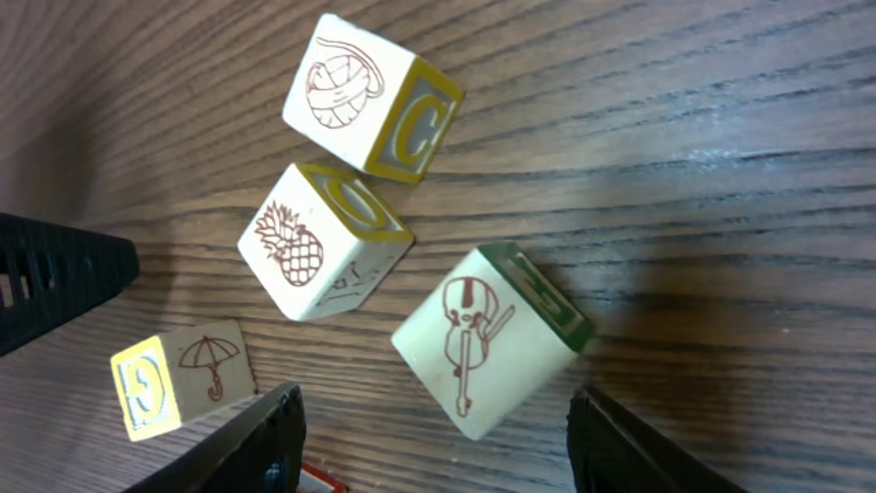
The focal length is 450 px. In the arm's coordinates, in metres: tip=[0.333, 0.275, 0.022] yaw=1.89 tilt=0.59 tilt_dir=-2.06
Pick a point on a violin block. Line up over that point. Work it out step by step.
Violin block: pixel (497, 330)
Where the gripper would land: (435, 405)
Offset right in the image: about 0.014 m
Offset up in the image: about 0.017 m
Image right, in the arm's axes = (cos(yaw), sin(yaw)) = (cos(1.89), sin(1.89)) = (-0.314, 0.949)
Image up, in the arm's axes = (-sin(yaw), cos(yaw)) = (-0.949, -0.314)
Move = offset right * image right + offset up * image up = 0.014 * (-0.314, 0.949) + 0.017 * (-0.949, -0.314) = (-0.021, 0.008) m
Goal = tip + move = (0.333, 0.275) + (-0.021, 0.008) = (0.312, 0.283) m
Length of the move = sqrt((-0.021)^2 + 0.008^2) = 0.022 m
Lined up before moving (within 0.02 m)? 0.022 >= 0.02, so no
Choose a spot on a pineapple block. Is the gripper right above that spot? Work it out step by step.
Pineapple block: pixel (323, 244)
Where the gripper would land: (435, 405)
Offset right in the image: about -0.031 m
Offset up in the image: about 0.034 m
Image right, in the arm's axes = (cos(yaw), sin(yaw)) = (cos(1.89), sin(1.89)) = (-0.314, 0.949)
Image up, in the arm's axes = (-sin(yaw), cos(yaw)) = (-0.949, -0.314)
Move = offset right * image right + offset up * image up = -0.031 * (-0.314, 0.949) + 0.034 * (-0.949, -0.314) = (-0.023, -0.040) m
Goal = tip + move = (0.333, 0.275) + (-0.023, -0.040) = (0.310, 0.235) m
Length of the move = sqrt((-0.023)^2 + (-0.040)^2) = 0.046 m
Lined up (within 0.02 m)? 0.046 >= 0.02, so no
